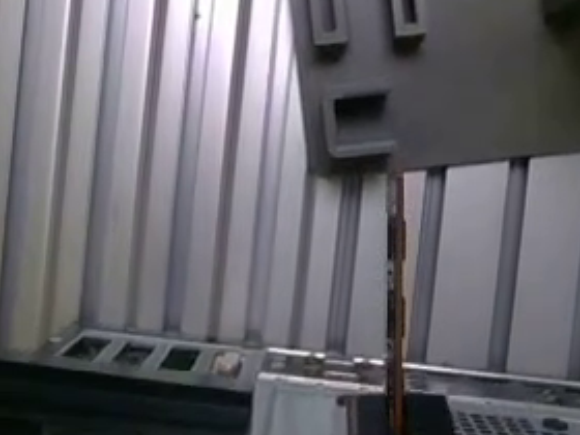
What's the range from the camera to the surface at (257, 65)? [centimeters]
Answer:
38.5 centimeters
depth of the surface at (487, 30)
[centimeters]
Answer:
37.4 centimeters
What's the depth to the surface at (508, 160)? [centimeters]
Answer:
38.6 centimeters
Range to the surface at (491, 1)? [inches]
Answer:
14.7 inches
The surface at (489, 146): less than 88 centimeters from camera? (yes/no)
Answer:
yes
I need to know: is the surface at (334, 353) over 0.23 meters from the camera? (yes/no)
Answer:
yes
